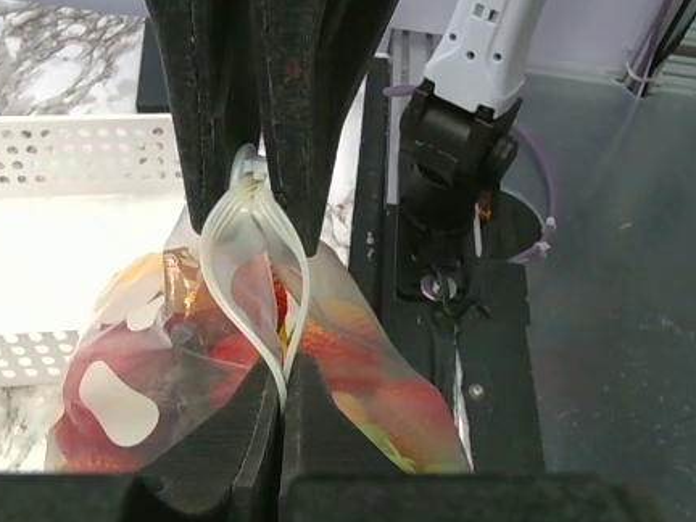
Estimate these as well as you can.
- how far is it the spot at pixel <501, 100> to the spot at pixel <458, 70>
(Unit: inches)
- approx. 1.5 in
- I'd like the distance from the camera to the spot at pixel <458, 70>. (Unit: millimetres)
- approx. 453 mm
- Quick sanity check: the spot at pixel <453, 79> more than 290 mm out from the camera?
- yes
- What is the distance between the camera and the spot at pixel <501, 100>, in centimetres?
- approx. 45.6 cm
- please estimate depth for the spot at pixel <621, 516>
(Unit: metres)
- approx. 0.032 m
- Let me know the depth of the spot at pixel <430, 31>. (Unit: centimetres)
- approx. 79.2 cm
